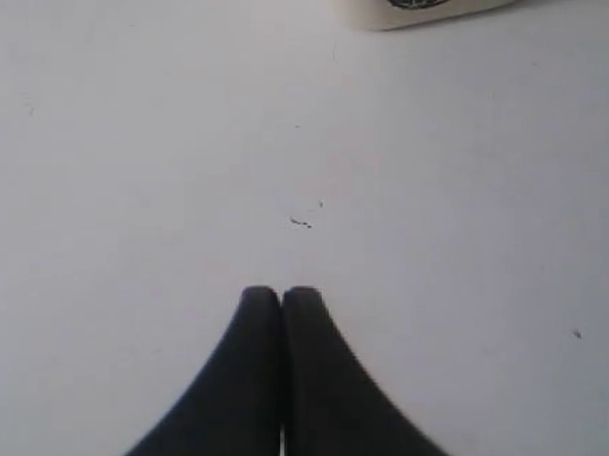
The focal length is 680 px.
- What's the distance from my viewpoint to pixel (139, 369)? I need it in centimetres.
- 35.6 cm
- Need depth of pixel (244, 208) from the camera. I need it in centimetres.
- 40.6 cm
- Estimate the distance from the camera to pixel (468, 325). I need it in centimetres.
- 33.4 cm
